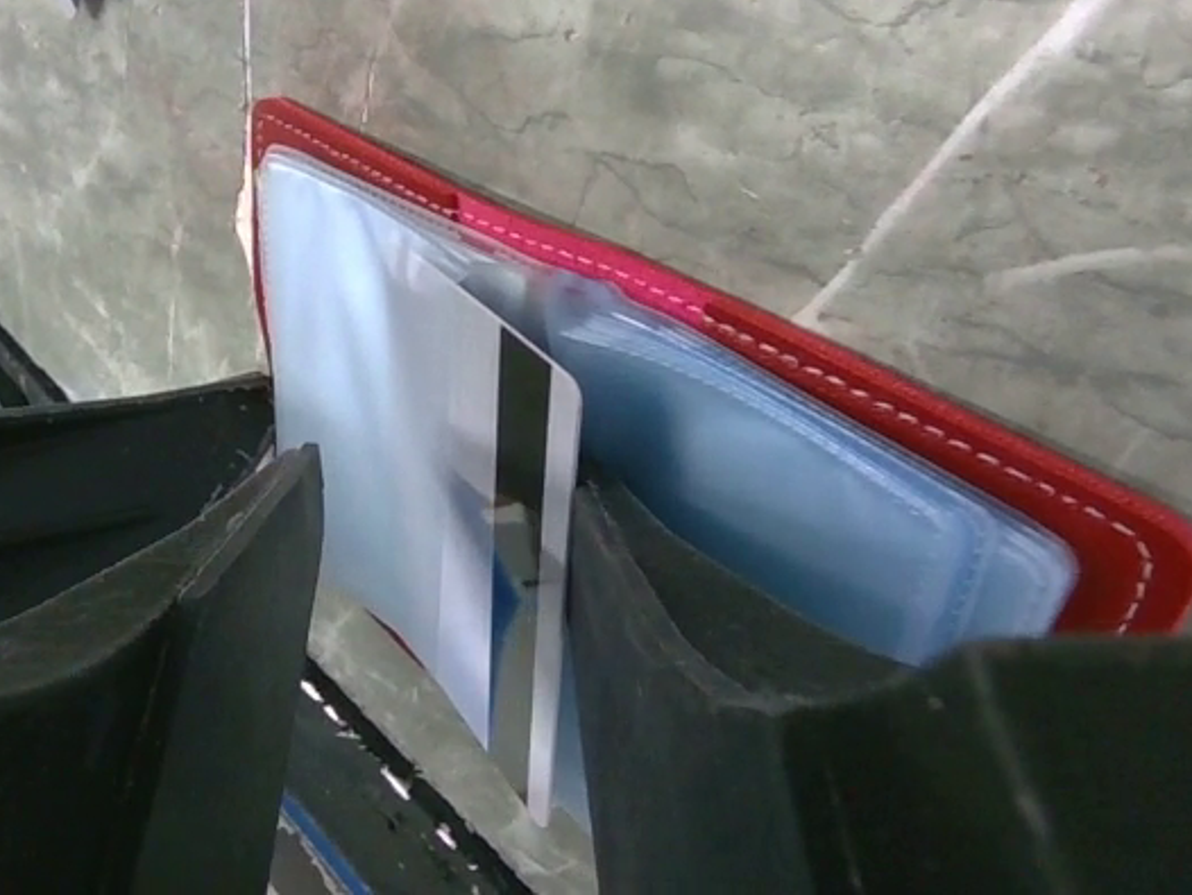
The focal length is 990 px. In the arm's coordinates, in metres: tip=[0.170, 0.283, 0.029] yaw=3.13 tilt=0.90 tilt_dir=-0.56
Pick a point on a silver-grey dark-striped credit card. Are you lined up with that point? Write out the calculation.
Silver-grey dark-striped credit card: pixel (520, 558)
Going straight down, the gripper lands at: (476, 451)
Error right in the picture ≈ 0.011 m
Error up in the picture ≈ -0.014 m
Picture right, in the arm's axes = (cos(yaw), sin(yaw)) = (cos(3.13), sin(3.13)) = (-1.000, 0.012)
Picture up, in the arm's axes = (-sin(yaw), cos(yaw)) = (-0.012, -1.000)
Move = error right · picture right + error up · picture up = 0.011 · (-1.000, 0.012) + (-0.014) · (-0.012, -1.000) = (-0.011, 0.014) m
New position = tip + move = (0.170, 0.283) + (-0.011, 0.014) = (0.159, 0.297) m
Length of the move = √((-0.011)² + 0.014²) = 0.018 m
Lined up (within 0.02 m)? 0.018 < 0.02, so yes
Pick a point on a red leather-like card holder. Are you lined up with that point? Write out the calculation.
Red leather-like card holder: pixel (948, 454)
Going straight down, the gripper lands at: (476, 451)
Error right in the picture ≈ 0.064 m
Error up in the picture ≈ 0.024 m
Picture right, in the arm's axes = (cos(yaw), sin(yaw)) = (cos(3.13), sin(3.13)) = (-1.000, 0.012)
Picture up, in the arm's axes = (-sin(yaw), cos(yaw)) = (-0.012, -1.000)
Move = error right · picture right + error up · picture up = 0.064 · (-1.000, 0.012) + 0.024 · (-0.012, -1.000) = (-0.064, -0.023) m
New position = tip + move = (0.170, 0.283) + (-0.064, -0.023) = (0.106, 0.260) m
Length of the move = √((-0.064)² + (-0.023)²) = 0.068 m
Lined up (within 0.02 m)? 0.068 ≥ 0.02, so no
